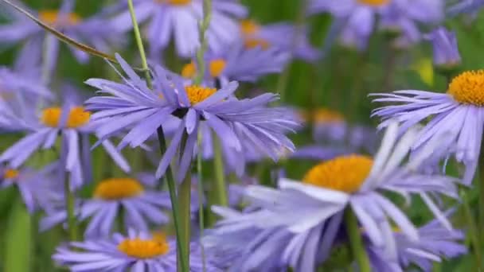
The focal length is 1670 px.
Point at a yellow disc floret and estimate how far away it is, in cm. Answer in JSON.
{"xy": [341, 173], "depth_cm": 34.5}
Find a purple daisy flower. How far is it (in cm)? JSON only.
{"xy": [189, 112], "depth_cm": 36.7}
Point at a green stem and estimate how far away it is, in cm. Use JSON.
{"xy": [70, 211], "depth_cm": 45.0}
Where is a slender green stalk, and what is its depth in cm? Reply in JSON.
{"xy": [219, 175], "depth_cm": 48.2}
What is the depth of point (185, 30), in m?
0.63
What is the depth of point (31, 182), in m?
0.51
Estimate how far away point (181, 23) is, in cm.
63.8
